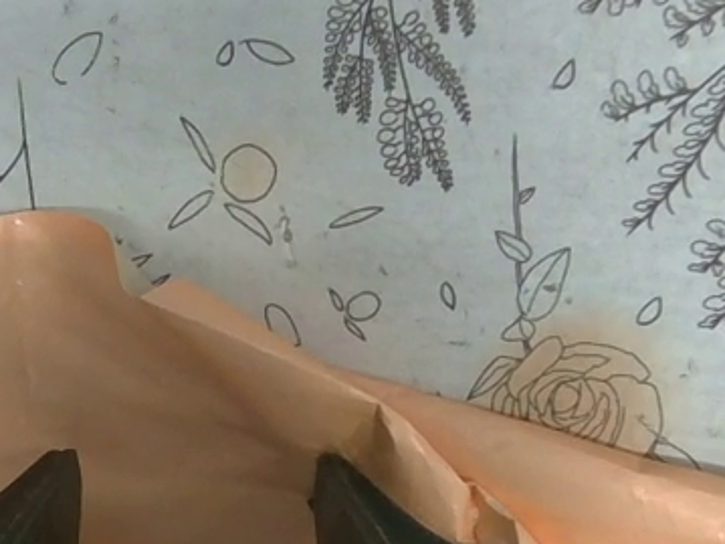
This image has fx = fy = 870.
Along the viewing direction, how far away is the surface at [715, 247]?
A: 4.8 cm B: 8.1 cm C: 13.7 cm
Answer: C
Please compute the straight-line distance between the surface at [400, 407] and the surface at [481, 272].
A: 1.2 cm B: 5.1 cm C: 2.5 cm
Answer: C
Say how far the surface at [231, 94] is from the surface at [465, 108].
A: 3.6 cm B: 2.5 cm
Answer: A
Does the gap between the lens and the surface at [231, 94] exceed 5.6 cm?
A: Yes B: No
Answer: A
